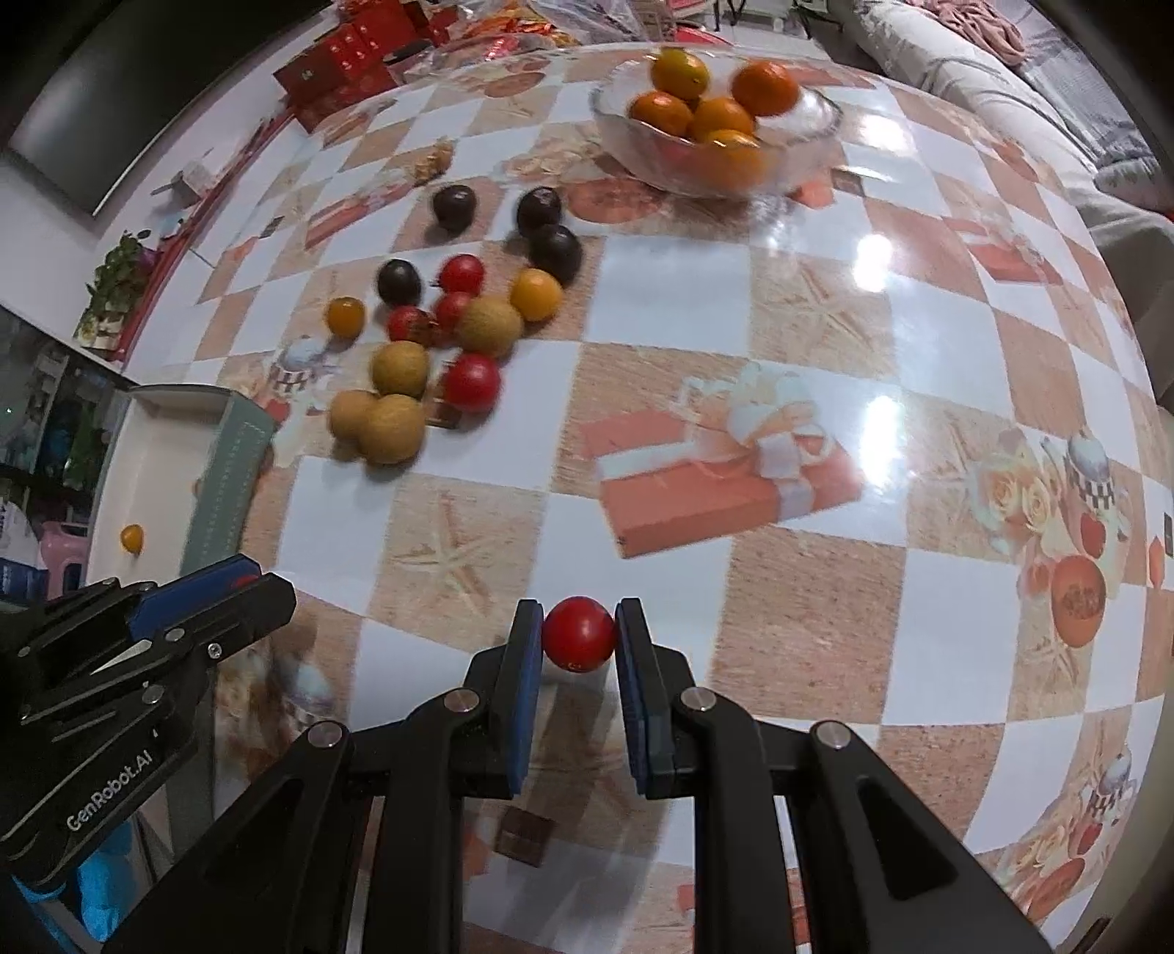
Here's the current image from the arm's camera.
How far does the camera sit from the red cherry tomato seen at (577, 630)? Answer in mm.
About 112 millimetres
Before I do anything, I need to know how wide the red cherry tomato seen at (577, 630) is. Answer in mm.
About 20 millimetres
